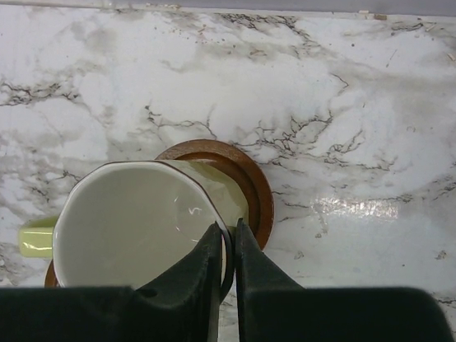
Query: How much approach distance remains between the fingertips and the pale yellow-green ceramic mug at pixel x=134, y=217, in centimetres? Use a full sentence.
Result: Measured along the approach axis, the fingertips are short of the pale yellow-green ceramic mug at pixel x=134, y=217 by 2.6 centimeters.
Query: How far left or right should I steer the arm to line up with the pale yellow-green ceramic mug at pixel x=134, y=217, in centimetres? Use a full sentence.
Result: The lateral move that lines the hand up with the pale yellow-green ceramic mug at pixel x=134, y=217 is 5.6 centimeters left.
